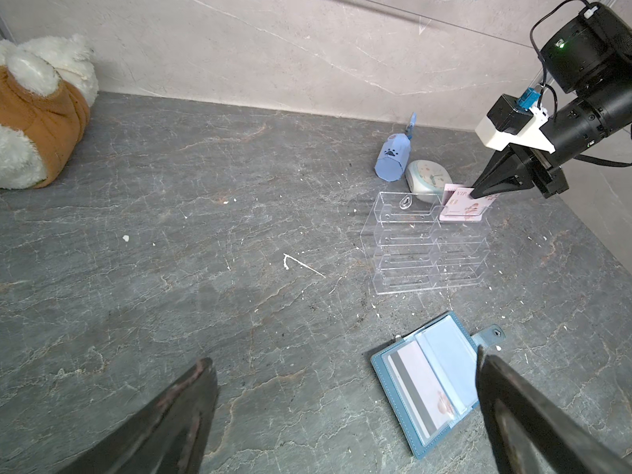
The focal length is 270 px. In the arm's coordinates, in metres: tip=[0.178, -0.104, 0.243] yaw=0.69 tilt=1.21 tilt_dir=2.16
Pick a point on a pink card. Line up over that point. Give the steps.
Pink card: pixel (463, 205)
Spot straight below the gripper: (289, 443)
Gap right in the picture ≈ 0.233 m
Gap up in the picture ≈ 0.281 m
Picture right, in the arm's axes = (cos(yaw), sin(yaw)) = (cos(0.69), sin(0.69)) = (0.771, 0.637)
Picture up, in the arm's axes = (-sin(yaw), cos(yaw)) = (-0.637, 0.771)
Move = gap right × picture right + gap up × picture up = 0.233 × (0.771, 0.637) + 0.281 × (-0.637, 0.771) = (0.001, 0.365) m
Target = tip + move = (0.178, -0.104) + (0.001, 0.365) = (0.179, 0.261) m
Distance to move = √(0.001² + 0.365²) = 0.365 m
Lined up before the move (within 0.02 m)? 0.365 ≥ 0.02, so no
